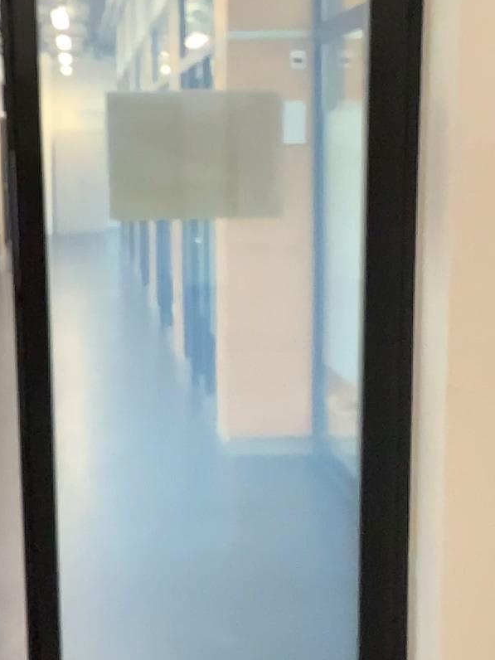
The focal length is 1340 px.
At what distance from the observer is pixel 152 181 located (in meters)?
3.18

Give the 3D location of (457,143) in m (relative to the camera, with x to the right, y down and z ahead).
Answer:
(0.46, -0.40, 2.99)

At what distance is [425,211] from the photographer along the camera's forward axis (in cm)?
317

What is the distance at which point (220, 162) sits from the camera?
126 inches

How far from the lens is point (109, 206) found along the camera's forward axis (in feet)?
10.4

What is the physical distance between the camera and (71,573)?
331 cm

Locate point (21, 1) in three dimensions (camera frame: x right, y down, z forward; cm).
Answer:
(-52, -75, 311)

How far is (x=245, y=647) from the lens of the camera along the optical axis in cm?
343

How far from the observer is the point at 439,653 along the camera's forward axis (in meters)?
3.14

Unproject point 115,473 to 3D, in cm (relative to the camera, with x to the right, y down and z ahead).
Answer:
(-32, 35, 326)

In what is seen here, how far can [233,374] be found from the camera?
10.6ft

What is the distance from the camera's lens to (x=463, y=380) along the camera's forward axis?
303 cm
